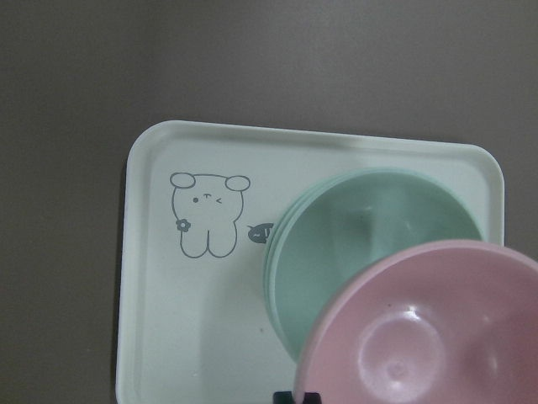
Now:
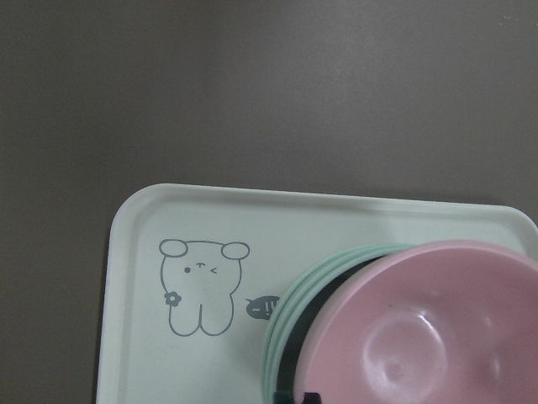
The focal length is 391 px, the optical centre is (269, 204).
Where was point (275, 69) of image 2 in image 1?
[270, 19]
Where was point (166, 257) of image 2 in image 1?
[176, 188]
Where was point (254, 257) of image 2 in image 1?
[254, 188]
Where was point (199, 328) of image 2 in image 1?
[207, 251]
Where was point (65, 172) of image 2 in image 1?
[80, 111]
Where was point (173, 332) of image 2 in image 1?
[184, 254]
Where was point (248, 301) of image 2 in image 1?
[249, 228]
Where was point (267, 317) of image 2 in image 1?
[265, 241]
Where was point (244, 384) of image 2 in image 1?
[247, 298]
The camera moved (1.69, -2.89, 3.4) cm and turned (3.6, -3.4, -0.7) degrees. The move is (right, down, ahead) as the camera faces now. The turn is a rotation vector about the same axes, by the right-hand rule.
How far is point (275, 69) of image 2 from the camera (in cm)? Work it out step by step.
In image 1: (270, 19)
Lens distortion: small
Without the rotation = (270, 19) rotated by (-3.6, 3.4, 0.7) degrees = (295, 48)
Shift in y = 48 - 69 = -21 px
Pixels from centre = 48 - 204 = -156 px
Depth = (focal length * move down - pixels from centre * move ahead) / shift = (391 * (-2.89) - (-156) * 3.4) / (-21) = (-1129.99 - (-530.4)) / (-21) = -599.59 / (-21) = 28.6 cm
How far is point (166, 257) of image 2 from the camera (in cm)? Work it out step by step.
In image 1: (176, 188)
Lens distortion: small
Without the rotation = (176, 188) rotated by (-3.6, 3.4, 0.7) degrees = (200, 212)
Shift in y = 212 - 257 = -45 px
Pixels from centre = 212 - 204 = 8 px
Depth = (focal length * move down - pixels from centre * move ahead) / shift = (391 * (-2.89) - 8 * 3.4) / (-45) = (-1129.99 - 27.2) / (-45) = -1157.19 / (-45) = 25.7 cm
